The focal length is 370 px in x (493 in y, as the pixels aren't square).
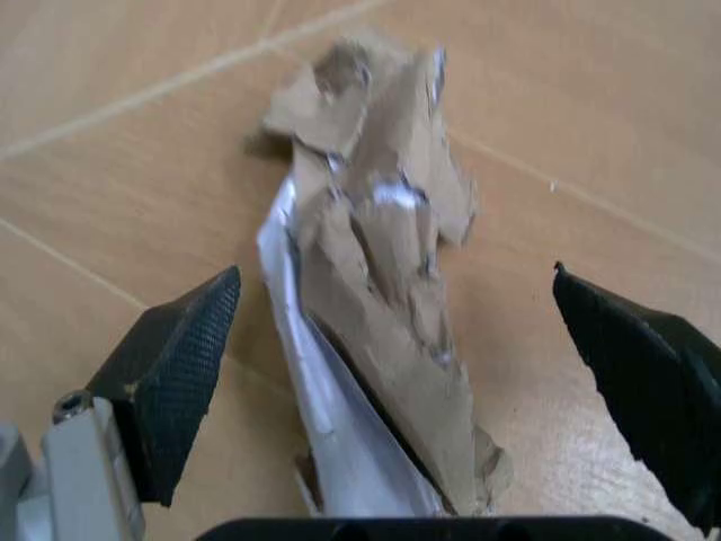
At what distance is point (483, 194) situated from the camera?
22.9cm

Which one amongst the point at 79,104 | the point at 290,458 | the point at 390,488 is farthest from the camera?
the point at 79,104

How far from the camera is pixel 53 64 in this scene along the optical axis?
25.2 centimetres

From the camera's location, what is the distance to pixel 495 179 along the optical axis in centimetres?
23.2

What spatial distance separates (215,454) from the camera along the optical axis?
0.190 metres

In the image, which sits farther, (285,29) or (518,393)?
(285,29)

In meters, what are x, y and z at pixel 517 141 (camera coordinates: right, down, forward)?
(0.106, -0.065, 0.239)

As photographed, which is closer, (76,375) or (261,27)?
(76,375)

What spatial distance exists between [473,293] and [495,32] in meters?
0.151

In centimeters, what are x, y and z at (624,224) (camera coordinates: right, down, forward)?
(16.7, -2.3, 22.5)

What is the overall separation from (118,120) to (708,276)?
0.379m

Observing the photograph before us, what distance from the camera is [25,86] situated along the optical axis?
0.247 m

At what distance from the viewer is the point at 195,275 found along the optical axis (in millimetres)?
215

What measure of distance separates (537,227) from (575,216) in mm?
25

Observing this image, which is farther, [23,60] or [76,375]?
[23,60]

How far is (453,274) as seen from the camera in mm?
216

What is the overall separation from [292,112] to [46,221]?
0.165 m

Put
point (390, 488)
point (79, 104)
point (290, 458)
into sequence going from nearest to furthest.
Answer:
point (390, 488) → point (290, 458) → point (79, 104)

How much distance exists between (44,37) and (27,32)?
1.3 centimetres

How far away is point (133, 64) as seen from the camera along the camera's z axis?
25.2 cm

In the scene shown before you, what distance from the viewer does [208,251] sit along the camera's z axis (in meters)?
0.219

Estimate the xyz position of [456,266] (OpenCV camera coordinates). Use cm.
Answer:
(5.9, -0.3, 21.7)

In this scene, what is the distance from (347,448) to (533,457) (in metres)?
0.113
